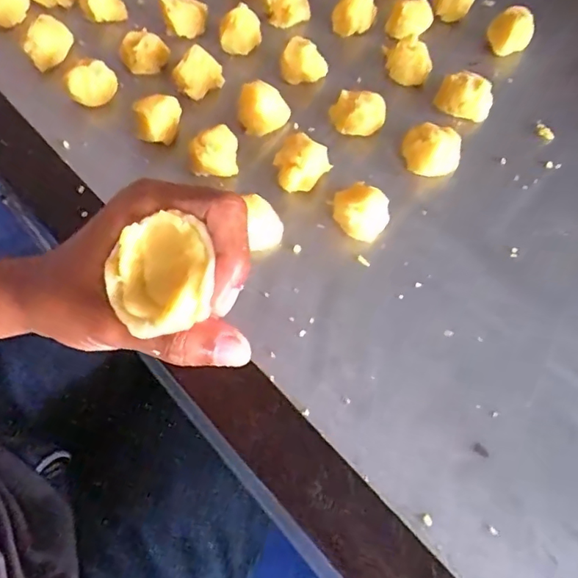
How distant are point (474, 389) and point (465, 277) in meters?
0.068

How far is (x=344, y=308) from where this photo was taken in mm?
292

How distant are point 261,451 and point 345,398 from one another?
5.0 centimetres

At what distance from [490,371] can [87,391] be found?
264 millimetres

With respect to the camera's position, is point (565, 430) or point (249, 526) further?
point (249, 526)

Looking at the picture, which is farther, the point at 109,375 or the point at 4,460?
the point at 109,375

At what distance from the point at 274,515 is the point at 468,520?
0.124 m

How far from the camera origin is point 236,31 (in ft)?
1.214

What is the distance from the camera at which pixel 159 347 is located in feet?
0.651

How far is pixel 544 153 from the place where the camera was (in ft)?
1.124

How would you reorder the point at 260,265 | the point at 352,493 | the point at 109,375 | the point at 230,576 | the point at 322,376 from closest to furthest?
the point at 352,493, the point at 322,376, the point at 260,265, the point at 230,576, the point at 109,375

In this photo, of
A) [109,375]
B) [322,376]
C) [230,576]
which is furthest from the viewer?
[109,375]

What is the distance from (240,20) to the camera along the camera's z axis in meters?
0.369

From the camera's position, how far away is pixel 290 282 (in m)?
0.300

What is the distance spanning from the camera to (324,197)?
0.326 m

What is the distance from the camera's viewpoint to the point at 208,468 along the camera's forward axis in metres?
0.339

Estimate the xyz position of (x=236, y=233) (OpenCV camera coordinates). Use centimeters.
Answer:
(-2.0, -2.1, 19.5)

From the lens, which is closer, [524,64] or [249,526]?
[249,526]

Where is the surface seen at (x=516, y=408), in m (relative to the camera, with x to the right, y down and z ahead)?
(0.115, 0.060, 0.265)

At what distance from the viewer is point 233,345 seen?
0.201 m

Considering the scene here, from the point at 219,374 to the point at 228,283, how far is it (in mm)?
82

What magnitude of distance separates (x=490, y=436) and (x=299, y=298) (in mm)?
120

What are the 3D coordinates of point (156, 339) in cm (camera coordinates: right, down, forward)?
(-5.1, 1.9, 19.8)
